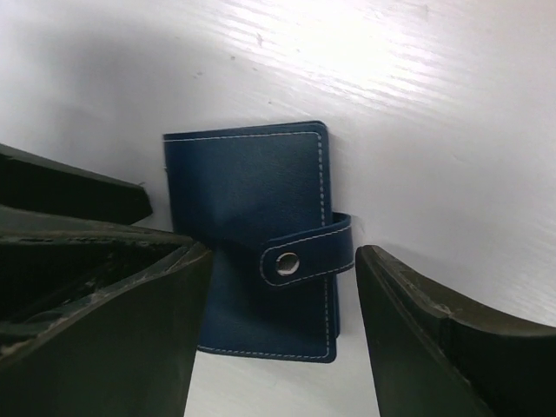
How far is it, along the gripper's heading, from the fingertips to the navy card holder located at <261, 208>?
approx. 2.1 cm
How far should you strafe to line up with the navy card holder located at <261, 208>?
left 0.9 cm
